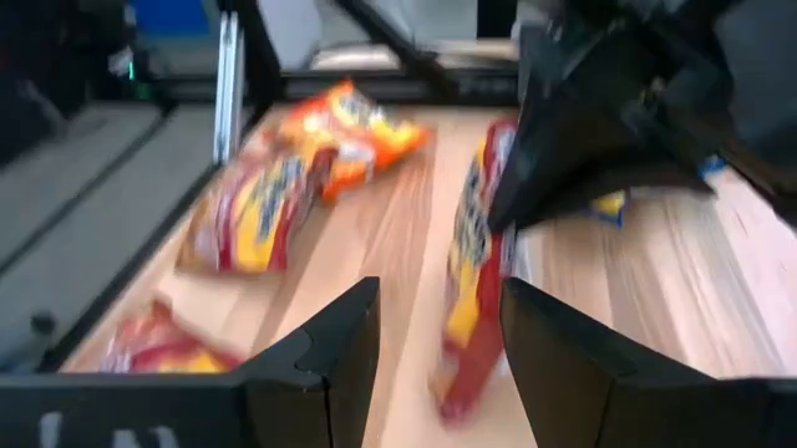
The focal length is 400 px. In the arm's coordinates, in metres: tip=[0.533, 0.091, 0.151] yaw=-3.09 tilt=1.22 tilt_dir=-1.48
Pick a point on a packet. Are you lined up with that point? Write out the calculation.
Packet: pixel (471, 286)
Where the gripper would land, going straight down: below the picture
Offset right in the picture ~ 0.012 m
Offset up in the picture ~ 0.040 m
Picture right, in the arm's axes = (cos(yaw), sin(yaw)) = (cos(-3.09), sin(-3.09)) = (-0.999, -0.052)
Picture up, in the arm's axes = (-sin(yaw), cos(yaw)) = (0.052, -0.999)
Move = offset right * picture right + offset up * picture up = 0.012 * (-0.999, -0.052) + 0.040 * (0.052, -0.999) = (-0.010, -0.041) m
Target = tip + move = (0.533, 0.091) + (-0.010, -0.041) = (0.523, 0.050) m
Length of the move = sqrt((-0.010)**2 + (-0.041)**2) = 0.042 m
Lined up (within 0.02 m)? 0.042 >= 0.02, so no
